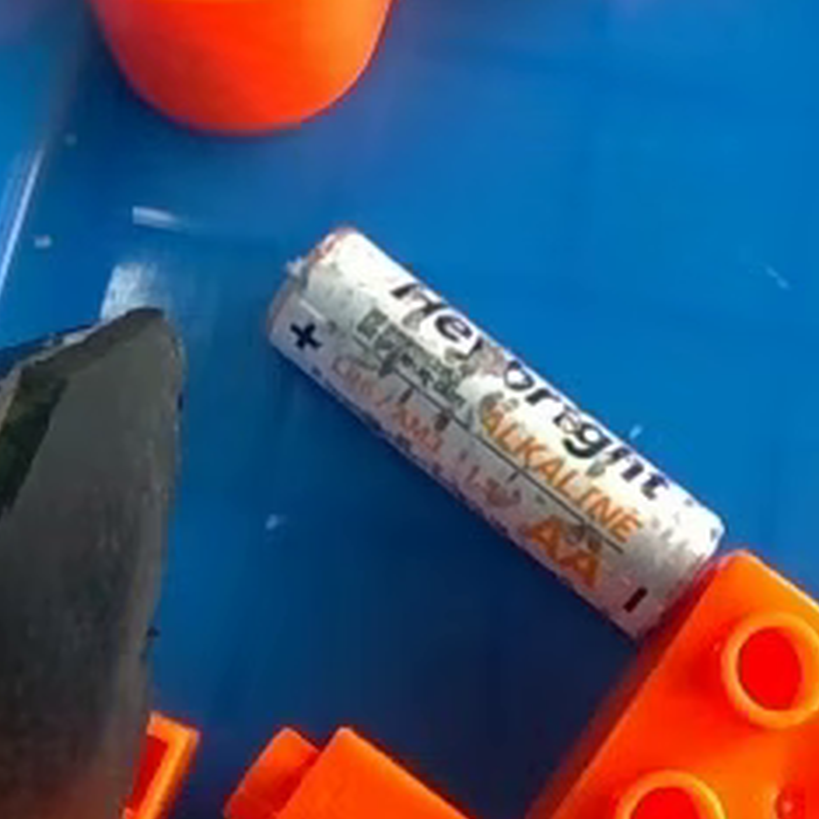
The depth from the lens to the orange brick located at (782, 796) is 111mm.
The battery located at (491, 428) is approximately 13mm in width.
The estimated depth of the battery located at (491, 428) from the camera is 125mm.
